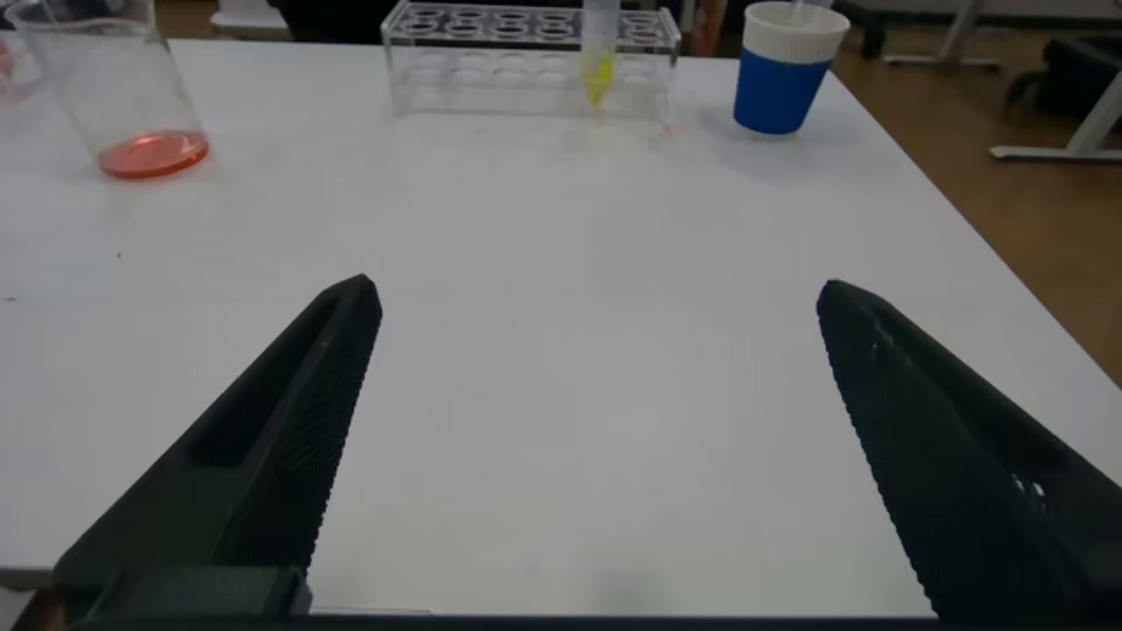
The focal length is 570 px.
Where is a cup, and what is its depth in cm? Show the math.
Position in the image: (793, 34)
Edges: (741, 65), (823, 75)
Size in pixels = √((823 - 741)² + (75 - 65)²) = 83 px
Physical size ≈ 6.3 cm
Distance = focal length × physical size / size in pixels = 570 × 6.3 / 83 = 43.3 cm
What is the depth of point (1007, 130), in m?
2.19
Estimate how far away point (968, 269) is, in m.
0.36
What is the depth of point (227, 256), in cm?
35.1
